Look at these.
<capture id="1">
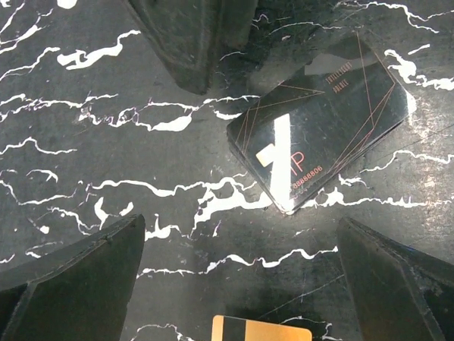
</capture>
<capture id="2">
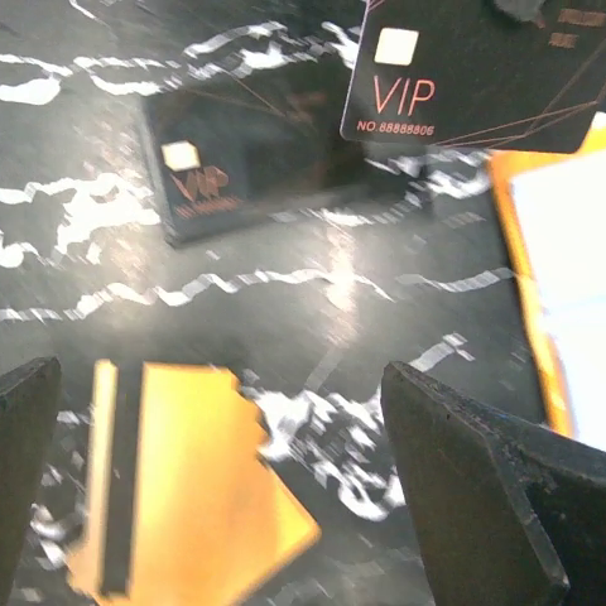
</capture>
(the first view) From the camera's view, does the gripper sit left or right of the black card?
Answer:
left
